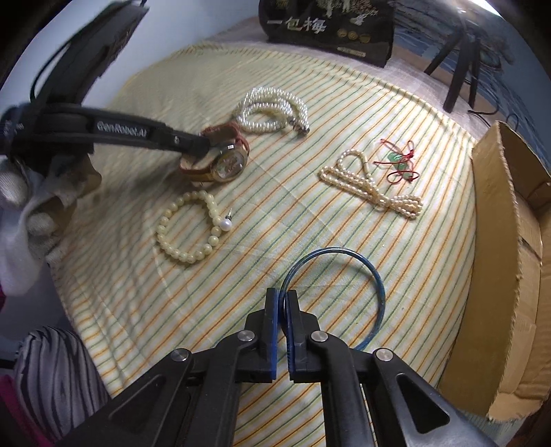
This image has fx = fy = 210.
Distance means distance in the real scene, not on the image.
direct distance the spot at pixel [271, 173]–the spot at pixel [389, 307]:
13 cm
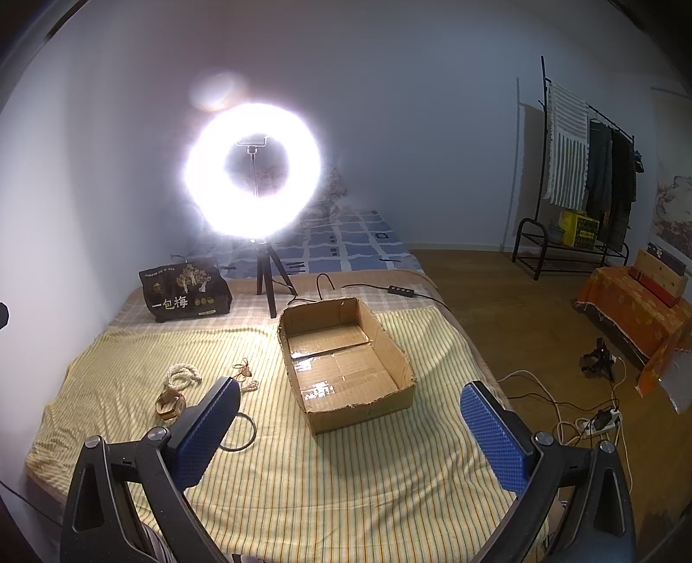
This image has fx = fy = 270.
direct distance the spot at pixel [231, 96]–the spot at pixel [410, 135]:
127 cm
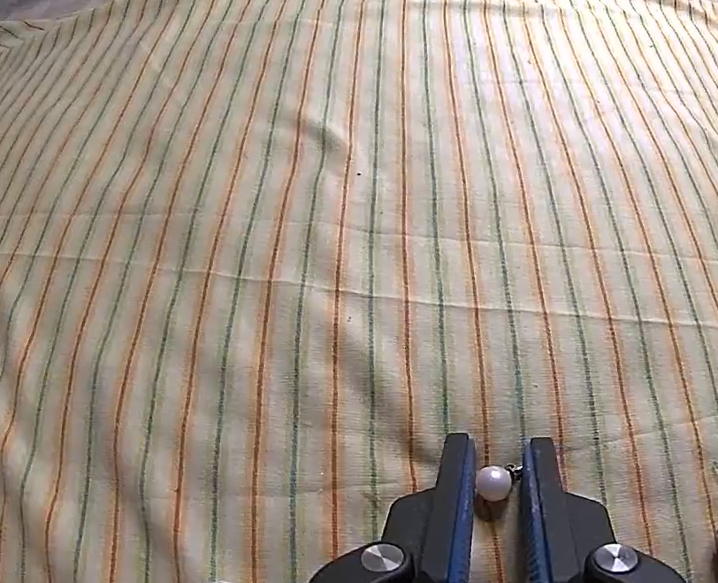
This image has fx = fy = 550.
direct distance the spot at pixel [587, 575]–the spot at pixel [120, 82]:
23 cm
